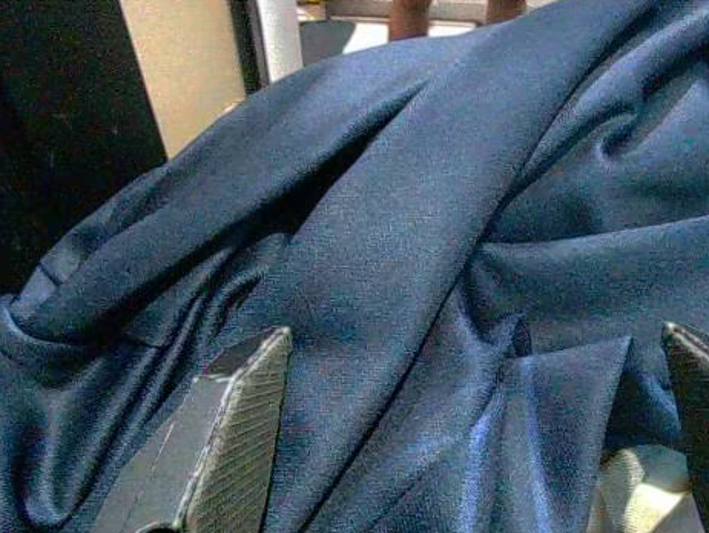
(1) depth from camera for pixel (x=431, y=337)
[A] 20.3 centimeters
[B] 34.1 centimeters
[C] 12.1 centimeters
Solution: [C]
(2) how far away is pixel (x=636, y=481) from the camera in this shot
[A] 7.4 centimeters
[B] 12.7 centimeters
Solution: [B]
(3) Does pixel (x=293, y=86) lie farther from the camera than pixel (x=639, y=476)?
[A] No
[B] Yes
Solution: [B]
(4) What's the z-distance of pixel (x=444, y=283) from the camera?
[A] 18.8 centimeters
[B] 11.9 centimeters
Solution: [B]
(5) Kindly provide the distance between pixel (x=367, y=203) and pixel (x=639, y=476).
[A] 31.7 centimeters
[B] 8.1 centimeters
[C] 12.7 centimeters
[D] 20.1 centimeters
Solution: [B]
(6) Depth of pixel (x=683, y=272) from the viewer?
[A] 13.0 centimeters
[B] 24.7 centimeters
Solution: [A]
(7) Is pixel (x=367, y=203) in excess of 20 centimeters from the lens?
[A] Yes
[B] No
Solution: [B]
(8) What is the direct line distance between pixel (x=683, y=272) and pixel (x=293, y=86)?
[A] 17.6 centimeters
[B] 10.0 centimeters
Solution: [B]
